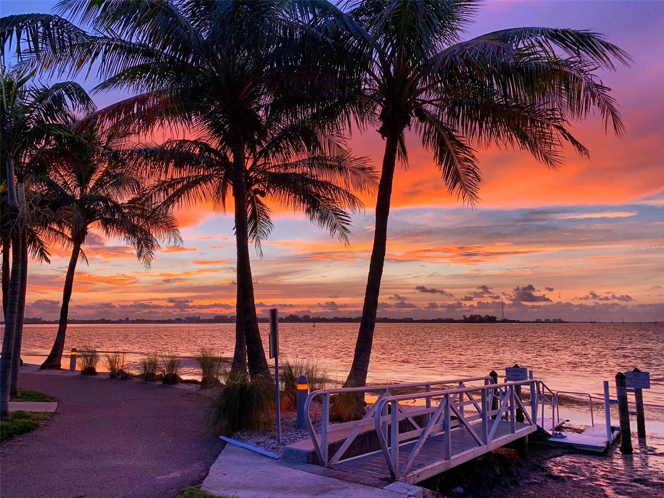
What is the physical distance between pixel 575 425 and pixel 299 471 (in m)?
11.5

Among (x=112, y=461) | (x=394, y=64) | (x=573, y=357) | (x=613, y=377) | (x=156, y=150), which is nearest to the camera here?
(x=112, y=461)

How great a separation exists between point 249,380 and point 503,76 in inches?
321

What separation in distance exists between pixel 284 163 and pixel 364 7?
250 inches

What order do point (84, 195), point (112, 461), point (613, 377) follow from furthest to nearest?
point (613, 377) > point (84, 195) > point (112, 461)

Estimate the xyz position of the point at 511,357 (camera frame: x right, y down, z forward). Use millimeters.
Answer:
(17297, 10474, 52688)

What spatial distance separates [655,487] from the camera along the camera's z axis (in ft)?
33.2

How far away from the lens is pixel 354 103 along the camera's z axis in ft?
44.6

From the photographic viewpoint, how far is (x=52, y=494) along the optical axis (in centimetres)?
638

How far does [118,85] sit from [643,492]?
45.7 feet

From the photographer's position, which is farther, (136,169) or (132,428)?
(136,169)

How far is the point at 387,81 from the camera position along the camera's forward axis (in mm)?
12609

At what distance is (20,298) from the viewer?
16344 mm

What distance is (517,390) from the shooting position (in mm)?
12461

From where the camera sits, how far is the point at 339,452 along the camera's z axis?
7781 millimetres

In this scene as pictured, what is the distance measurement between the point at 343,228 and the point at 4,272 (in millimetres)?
10745

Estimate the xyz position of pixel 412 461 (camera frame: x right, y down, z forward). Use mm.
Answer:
(1170, 3078, 7945)

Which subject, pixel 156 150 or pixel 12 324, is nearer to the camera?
pixel 12 324

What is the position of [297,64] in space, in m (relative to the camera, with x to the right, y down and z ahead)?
(-0.75, -3.97, 11.83)

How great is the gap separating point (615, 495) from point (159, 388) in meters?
12.7

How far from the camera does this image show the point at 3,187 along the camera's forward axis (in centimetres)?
1192

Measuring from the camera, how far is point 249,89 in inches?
543
